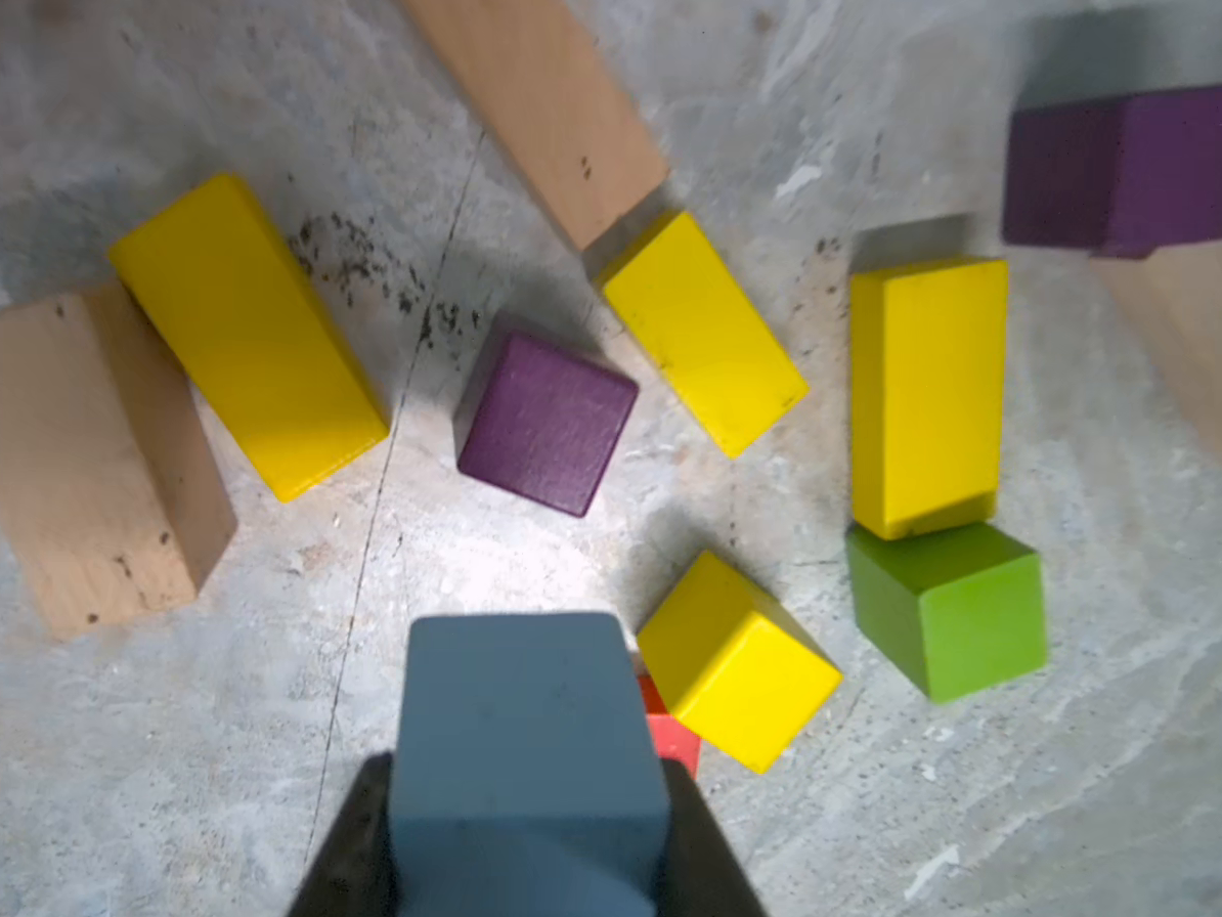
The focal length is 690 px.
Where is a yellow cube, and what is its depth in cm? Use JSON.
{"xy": [742, 674], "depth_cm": 15.6}
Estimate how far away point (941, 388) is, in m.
0.163
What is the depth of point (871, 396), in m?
0.167
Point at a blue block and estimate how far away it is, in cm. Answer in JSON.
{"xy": [530, 798], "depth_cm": 7.9}
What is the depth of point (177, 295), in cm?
13.8
